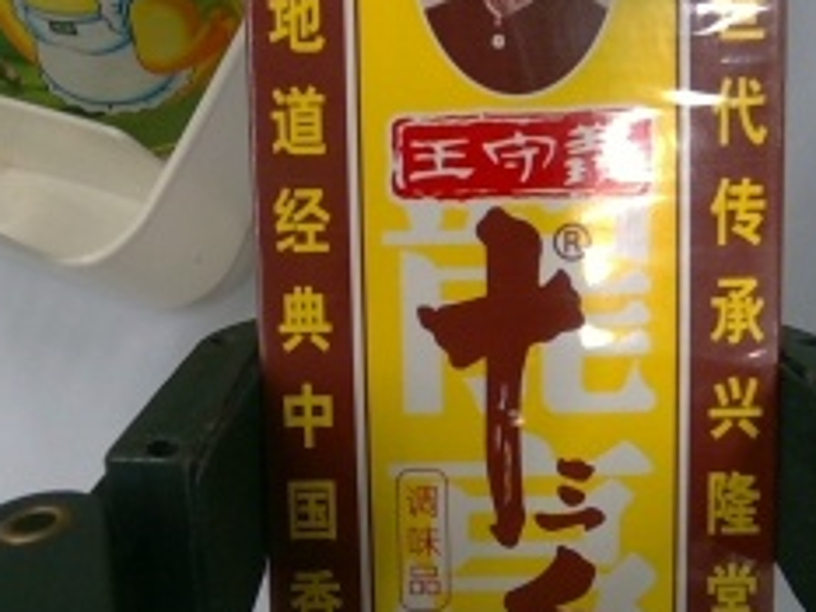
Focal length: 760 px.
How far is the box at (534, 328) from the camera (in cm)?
7.8
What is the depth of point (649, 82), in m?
0.075
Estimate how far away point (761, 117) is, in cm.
7.5
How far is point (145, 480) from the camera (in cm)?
6.1
